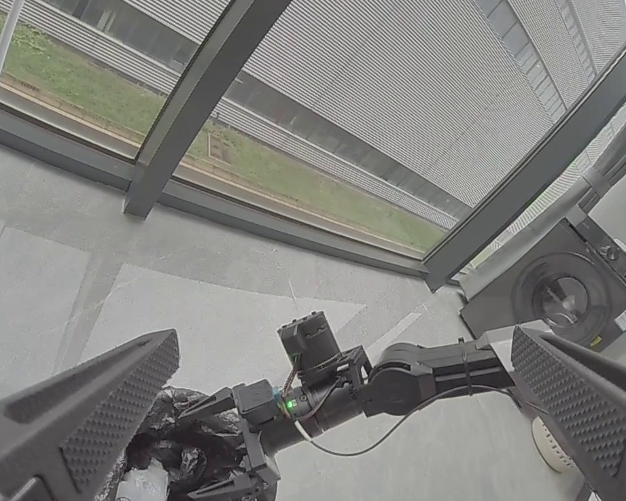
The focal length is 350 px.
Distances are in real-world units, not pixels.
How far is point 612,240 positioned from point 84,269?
74.74 inches

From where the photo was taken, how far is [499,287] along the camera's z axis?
1.678 metres

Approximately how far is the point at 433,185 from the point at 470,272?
75.4 cm

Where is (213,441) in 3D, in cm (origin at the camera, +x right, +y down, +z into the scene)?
(-13.2, 25.8, 45.7)

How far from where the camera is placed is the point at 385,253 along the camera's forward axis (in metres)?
1.668

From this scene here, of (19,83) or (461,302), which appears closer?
(19,83)

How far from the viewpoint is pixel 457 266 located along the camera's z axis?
173.1 cm

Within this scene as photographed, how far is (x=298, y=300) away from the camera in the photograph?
114.9cm

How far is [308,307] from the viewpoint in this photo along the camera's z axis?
116.3 cm

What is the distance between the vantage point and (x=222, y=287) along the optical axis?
98.3cm

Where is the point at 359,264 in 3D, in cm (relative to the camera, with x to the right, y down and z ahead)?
(19.8, 6.1, 155.0)

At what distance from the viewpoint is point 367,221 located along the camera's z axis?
4.963 ft

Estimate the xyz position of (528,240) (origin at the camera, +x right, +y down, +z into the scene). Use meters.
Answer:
(1.146, -0.009, 1.713)

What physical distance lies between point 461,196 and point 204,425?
57.86 inches

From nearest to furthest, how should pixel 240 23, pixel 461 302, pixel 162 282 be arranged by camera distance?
pixel 240 23
pixel 162 282
pixel 461 302

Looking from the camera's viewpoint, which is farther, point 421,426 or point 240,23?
point 421,426

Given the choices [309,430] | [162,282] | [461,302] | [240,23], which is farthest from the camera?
[461,302]

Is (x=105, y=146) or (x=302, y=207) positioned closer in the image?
(x=105, y=146)

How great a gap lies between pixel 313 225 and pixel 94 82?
900 mm

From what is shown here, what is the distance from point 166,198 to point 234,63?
0.482m

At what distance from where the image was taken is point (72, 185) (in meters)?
0.822

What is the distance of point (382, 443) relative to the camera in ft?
3.120

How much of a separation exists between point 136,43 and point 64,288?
599mm
